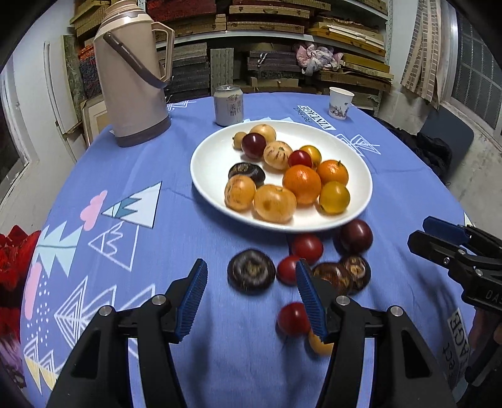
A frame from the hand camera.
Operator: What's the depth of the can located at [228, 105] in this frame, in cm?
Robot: I'd estimate 36.1 centimeters.
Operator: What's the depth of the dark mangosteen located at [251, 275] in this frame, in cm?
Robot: I'd estimate 16.3 centimeters.
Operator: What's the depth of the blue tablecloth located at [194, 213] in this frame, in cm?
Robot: I'd estimate 23.4 centimeters.
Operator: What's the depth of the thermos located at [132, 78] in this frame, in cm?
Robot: I'd estimate 26.7 centimeters.
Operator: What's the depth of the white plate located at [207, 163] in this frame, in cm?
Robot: I'd estimate 27.1 centimeters.
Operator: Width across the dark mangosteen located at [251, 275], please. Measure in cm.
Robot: Roughly 4.2 centimeters.
